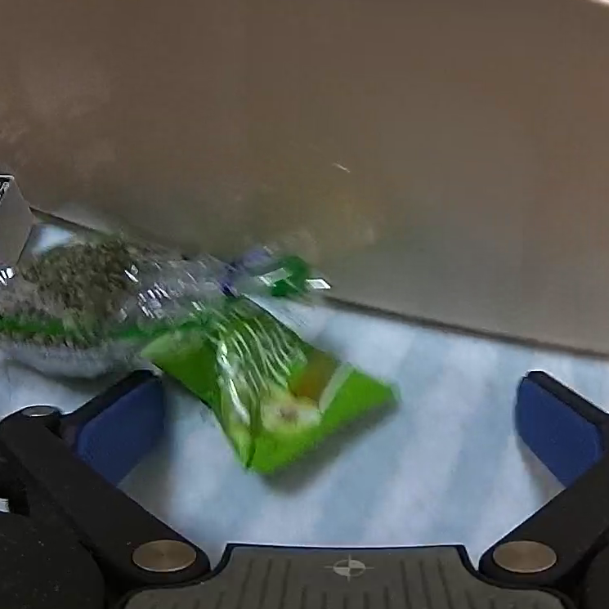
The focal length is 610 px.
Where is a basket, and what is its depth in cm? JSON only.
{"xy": [399, 38], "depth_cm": 10.2}
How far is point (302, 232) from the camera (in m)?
0.151
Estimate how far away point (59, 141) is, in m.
0.146
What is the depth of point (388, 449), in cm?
15.1
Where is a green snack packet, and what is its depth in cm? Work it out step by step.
Pixel: (276, 392)
Endpoints: (210, 309), (326, 436)
Apparent span = √((326 - 210)² + (436 - 309)²) = 172 px
Real span ≈ 4.1 cm
Depth = focal length × real span / apparent span = 610 × 4.1 / 172 = 14.5 cm
